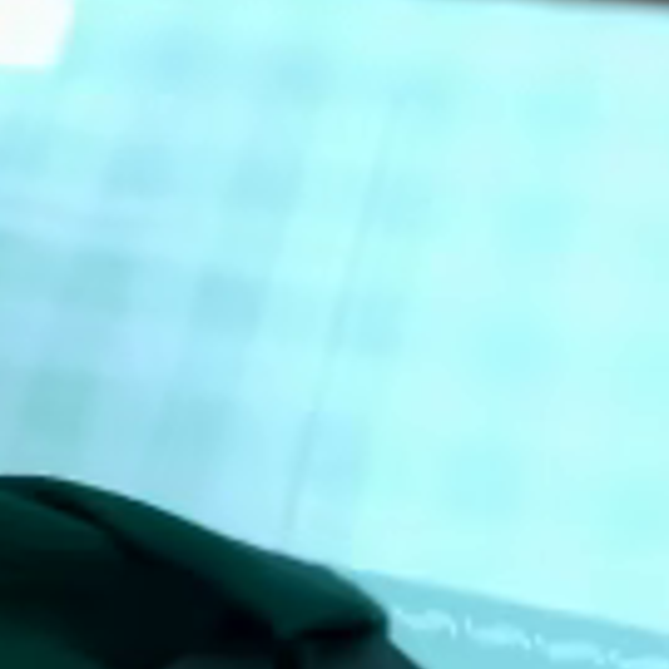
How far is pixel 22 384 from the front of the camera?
2.100ft

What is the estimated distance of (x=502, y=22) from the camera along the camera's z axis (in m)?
0.709

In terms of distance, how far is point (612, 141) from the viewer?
2.206ft

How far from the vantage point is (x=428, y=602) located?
571mm

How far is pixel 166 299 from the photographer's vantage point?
655 mm

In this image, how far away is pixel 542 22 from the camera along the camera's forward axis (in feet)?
2.315

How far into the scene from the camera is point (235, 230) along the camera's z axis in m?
0.669

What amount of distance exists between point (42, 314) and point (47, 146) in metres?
0.114

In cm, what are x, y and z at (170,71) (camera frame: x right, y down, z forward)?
(-10.3, -16.4, 71.6)

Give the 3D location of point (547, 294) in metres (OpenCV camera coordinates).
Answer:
(0.118, -0.022, 0.638)

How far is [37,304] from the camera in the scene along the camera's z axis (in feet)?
2.167

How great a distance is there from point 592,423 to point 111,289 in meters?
0.281

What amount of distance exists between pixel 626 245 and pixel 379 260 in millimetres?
138

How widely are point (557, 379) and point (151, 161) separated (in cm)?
27.6

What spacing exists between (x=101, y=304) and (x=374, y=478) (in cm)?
19.1

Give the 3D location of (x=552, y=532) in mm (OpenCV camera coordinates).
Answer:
(111, 101, 582)

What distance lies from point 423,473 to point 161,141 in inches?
10.38

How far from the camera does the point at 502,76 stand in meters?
0.695
